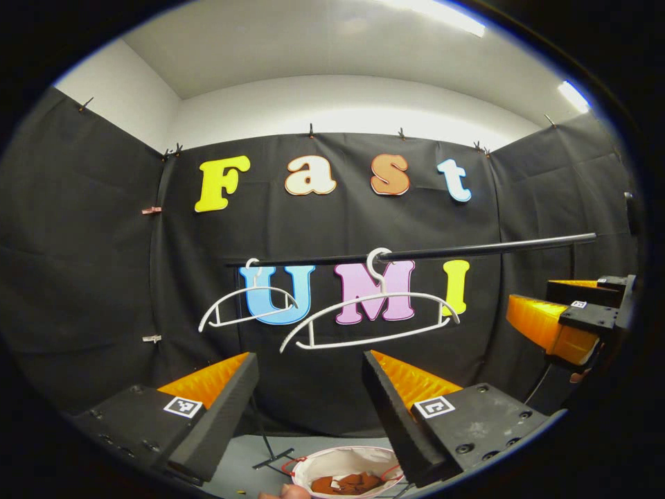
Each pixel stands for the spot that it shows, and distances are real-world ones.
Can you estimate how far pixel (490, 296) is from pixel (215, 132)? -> 206.7 centimetres.
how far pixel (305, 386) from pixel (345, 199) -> 107.0 centimetres.
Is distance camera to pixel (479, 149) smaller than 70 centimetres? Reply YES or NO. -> NO.
